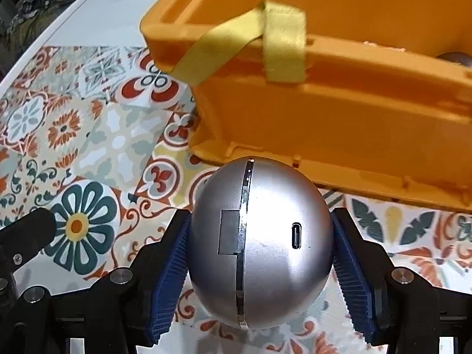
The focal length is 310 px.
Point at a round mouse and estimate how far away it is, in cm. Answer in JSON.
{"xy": [260, 232], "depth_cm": 9.5}
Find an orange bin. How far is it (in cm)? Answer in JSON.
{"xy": [383, 121], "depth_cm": 18.1}
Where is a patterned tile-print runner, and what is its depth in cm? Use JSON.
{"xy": [89, 134], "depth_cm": 31.7}
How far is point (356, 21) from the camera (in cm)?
31.0
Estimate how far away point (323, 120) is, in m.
0.202
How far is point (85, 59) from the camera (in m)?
0.402
